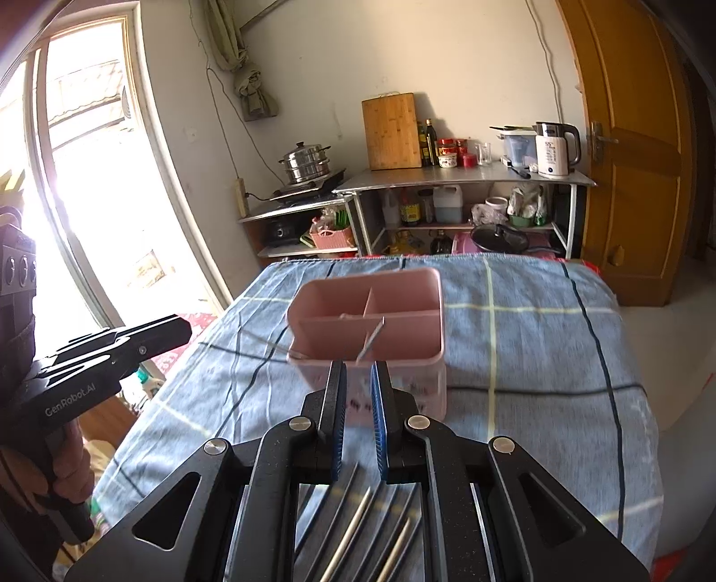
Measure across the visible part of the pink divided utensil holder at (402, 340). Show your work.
Real size ≈ 15.0 cm
Edges: (289, 357), (444, 342)
Apparent size = √((444 − 289)² + (357 − 342)²) = 156 px
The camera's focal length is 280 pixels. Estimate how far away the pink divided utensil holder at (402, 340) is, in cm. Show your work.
Distance = focal length × real size ÷ apparent size = 280 × 15.0 ÷ 156 = 26.9 cm
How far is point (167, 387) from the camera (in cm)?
41.5
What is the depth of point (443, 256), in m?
0.544
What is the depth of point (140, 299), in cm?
298.3
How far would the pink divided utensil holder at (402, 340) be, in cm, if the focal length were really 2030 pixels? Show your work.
Distance = focal length × real size ÷ apparent size = 2030 × 15.0 ÷ 156 = 195.2 cm
